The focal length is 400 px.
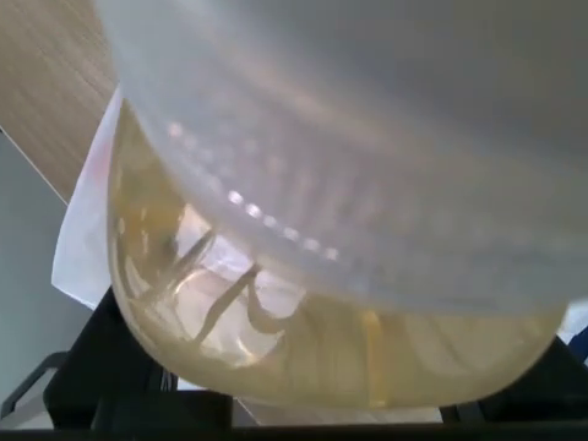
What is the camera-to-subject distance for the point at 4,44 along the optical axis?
0.309 m

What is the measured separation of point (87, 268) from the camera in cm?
18.5

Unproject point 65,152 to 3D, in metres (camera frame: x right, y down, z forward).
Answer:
(-0.170, -0.051, 0.282)

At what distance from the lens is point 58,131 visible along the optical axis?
0.287 meters

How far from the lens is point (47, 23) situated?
319 mm

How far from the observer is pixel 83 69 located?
307 mm

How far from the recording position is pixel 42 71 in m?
0.303

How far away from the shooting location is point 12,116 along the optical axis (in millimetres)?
288

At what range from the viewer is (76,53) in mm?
311

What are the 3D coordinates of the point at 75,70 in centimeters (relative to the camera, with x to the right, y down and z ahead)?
(-17.6, -12.1, 30.6)

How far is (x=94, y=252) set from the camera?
187 millimetres
